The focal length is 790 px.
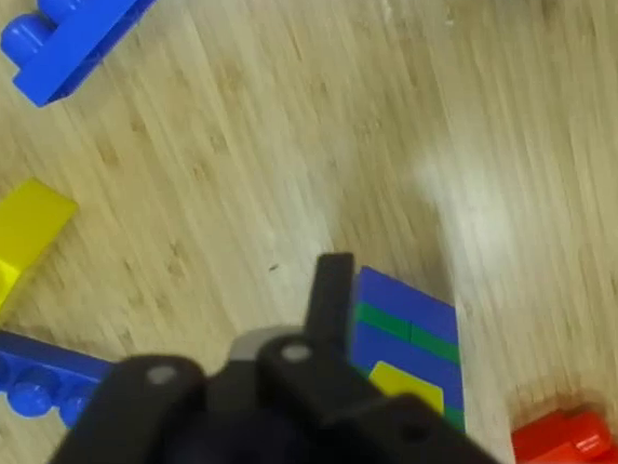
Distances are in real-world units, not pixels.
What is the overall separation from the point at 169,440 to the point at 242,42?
1.103ft

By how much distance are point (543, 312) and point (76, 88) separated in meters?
0.295

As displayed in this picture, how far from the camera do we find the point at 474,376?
49.8 cm

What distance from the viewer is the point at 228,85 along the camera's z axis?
1.407 feet

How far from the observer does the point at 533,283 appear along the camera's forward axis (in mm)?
460

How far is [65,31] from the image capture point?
0.394 meters

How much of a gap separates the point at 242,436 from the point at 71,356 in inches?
16.88

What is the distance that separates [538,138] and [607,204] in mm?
58

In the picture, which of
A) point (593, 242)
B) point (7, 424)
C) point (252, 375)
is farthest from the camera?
point (7, 424)

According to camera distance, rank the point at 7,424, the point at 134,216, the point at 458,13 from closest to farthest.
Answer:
the point at 458,13
the point at 134,216
the point at 7,424

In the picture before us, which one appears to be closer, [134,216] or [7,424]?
[134,216]

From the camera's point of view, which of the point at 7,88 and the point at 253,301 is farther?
the point at 253,301

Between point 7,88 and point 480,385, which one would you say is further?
point 480,385

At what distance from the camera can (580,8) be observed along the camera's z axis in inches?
15.10

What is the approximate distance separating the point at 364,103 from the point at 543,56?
0.320 ft

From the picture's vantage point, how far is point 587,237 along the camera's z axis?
1.451ft

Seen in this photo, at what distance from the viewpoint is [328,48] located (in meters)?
0.411

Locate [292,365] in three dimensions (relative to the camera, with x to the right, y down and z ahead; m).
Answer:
(-0.002, 0.019, 0.117)

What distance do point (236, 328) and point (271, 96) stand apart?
0.502 ft

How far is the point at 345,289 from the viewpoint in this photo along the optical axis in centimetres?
14.2

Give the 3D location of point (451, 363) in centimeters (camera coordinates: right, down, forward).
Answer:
(7.1, 6.6, 39.4)

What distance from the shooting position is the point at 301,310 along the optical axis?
0.489 m

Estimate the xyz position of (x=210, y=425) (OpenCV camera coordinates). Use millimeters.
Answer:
(-13, 27, 114)
